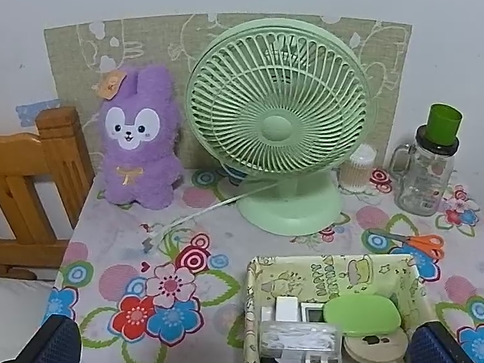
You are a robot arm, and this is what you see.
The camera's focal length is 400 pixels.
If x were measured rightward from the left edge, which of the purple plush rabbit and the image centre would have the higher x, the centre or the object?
The centre
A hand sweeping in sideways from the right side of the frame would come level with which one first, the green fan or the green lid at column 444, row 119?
The green lid
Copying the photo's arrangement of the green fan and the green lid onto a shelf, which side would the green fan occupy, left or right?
Left
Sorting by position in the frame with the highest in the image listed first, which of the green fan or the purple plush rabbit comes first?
The green fan
